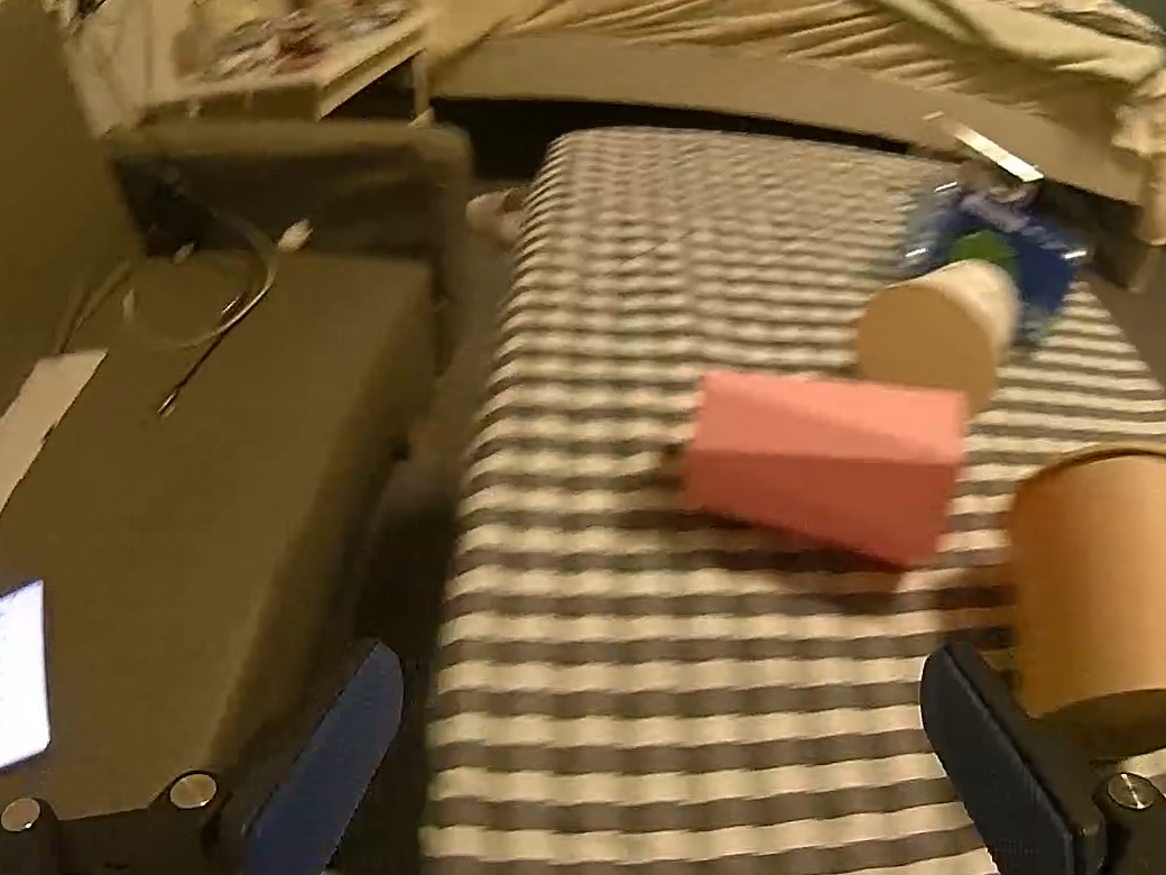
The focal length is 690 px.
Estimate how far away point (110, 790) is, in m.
0.32
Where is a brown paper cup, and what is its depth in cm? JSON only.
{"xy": [1118, 643], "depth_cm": 16.5}
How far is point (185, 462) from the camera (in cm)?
51.5
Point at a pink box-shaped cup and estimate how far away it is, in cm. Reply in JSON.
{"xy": [856, 466], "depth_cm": 22.5}
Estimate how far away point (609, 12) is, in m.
1.20
